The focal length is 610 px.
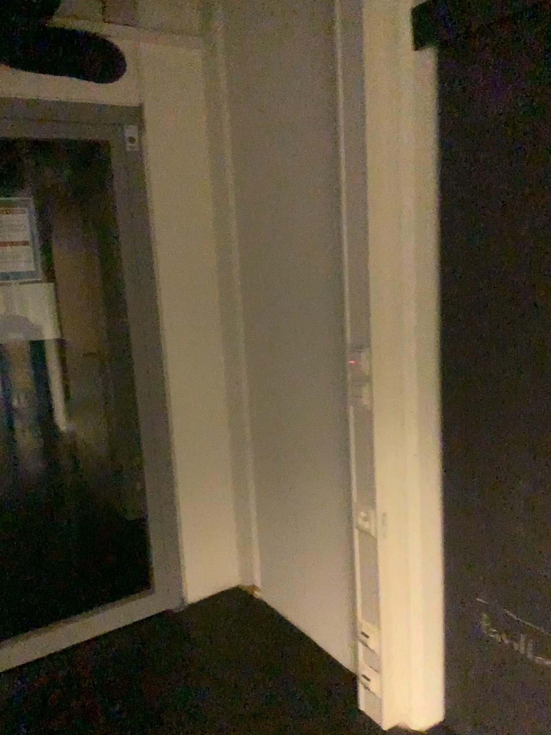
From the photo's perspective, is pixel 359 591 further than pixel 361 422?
Yes

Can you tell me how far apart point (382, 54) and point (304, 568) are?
6.00 ft

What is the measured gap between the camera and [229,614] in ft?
8.54

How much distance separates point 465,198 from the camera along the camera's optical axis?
159 centimetres

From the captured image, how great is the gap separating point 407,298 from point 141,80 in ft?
4.60

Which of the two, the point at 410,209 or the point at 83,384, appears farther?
the point at 83,384

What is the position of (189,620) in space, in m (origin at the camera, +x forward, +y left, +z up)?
(2.57, 0.36, -1.10)

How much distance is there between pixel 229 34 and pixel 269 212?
692 millimetres

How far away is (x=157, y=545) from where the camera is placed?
8.61ft

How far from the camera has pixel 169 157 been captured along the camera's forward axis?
2.42 meters

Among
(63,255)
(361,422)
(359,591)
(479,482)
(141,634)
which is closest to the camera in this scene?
(479,482)

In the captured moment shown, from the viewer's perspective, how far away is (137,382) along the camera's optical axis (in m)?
2.57

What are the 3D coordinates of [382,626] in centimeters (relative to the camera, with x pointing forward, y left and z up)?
(188, -33, -82)

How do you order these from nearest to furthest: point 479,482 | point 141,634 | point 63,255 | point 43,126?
point 479,482, point 43,126, point 141,634, point 63,255

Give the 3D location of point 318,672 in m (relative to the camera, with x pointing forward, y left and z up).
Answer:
(2.22, -0.16, -1.13)

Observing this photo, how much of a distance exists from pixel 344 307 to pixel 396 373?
0.27 meters

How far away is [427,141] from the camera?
1632 millimetres

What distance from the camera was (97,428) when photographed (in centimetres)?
401

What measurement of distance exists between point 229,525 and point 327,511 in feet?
2.29

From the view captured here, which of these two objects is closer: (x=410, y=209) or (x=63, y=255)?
(x=410, y=209)

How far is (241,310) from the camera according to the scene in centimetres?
253

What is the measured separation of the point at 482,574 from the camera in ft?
5.65

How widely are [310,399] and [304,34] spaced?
47.6 inches
